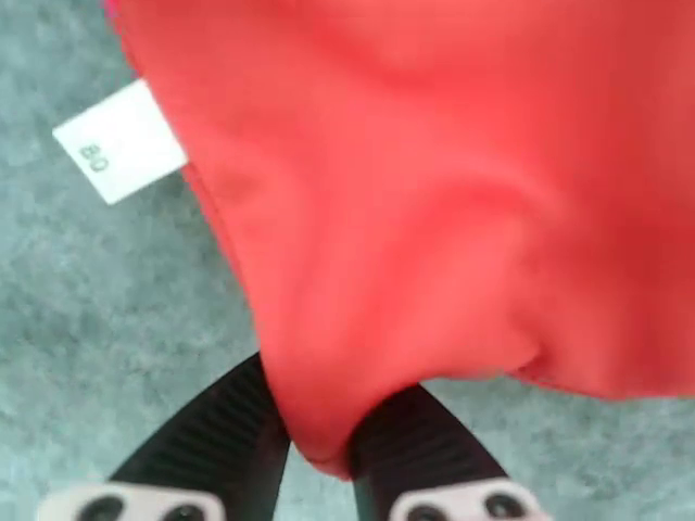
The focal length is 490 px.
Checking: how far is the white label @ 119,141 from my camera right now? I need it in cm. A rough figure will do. Approx. 9 cm.
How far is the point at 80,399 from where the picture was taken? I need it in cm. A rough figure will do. Approx. 14 cm.
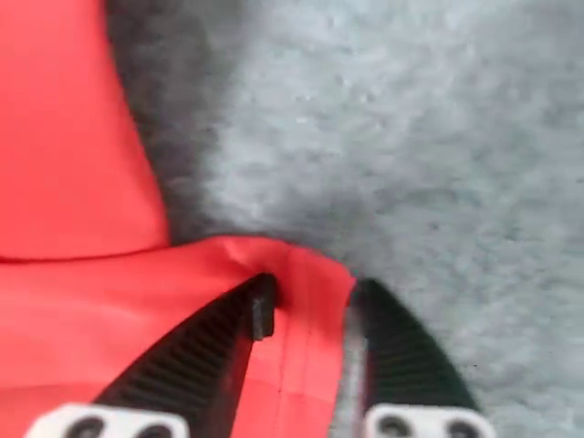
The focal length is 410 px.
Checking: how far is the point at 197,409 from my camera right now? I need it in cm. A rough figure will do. Approx. 8 cm.
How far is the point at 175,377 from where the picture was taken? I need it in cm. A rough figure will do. Approx. 9 cm.
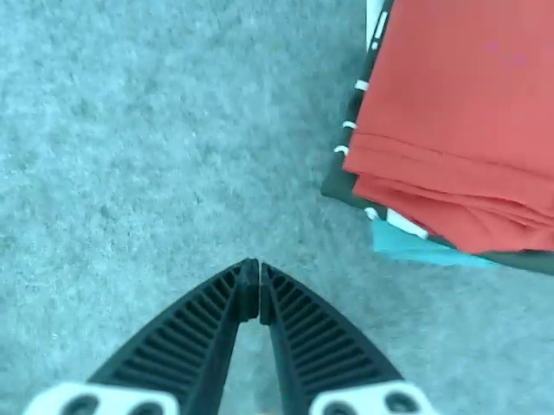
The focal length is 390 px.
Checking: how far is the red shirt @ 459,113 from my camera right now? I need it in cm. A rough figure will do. Approx. 16 cm.
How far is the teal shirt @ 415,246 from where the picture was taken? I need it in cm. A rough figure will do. Approx. 21 cm.
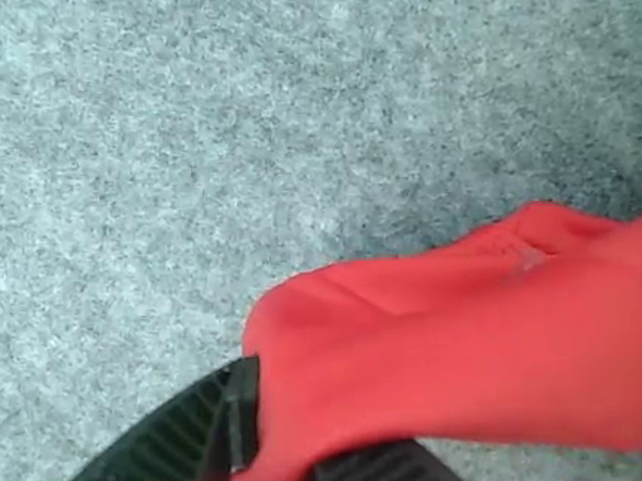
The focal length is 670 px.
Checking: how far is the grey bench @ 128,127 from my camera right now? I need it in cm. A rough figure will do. Approx. 19 cm.
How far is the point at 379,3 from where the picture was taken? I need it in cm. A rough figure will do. Approx. 18 cm.
